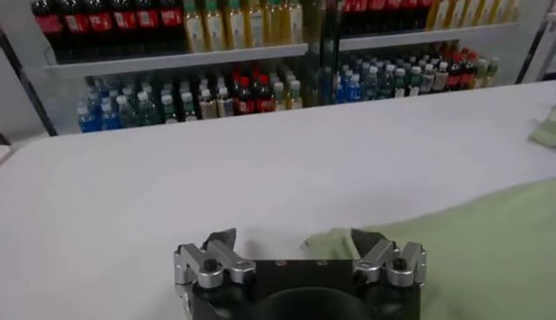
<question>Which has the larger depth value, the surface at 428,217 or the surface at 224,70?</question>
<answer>the surface at 224,70</answer>
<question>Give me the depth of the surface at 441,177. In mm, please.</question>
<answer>303 mm</answer>
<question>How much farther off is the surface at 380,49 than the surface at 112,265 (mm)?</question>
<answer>1195 mm</answer>
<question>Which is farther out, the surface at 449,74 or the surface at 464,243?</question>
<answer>the surface at 449,74</answer>
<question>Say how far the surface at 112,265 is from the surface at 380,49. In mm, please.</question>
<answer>1502 mm</answer>
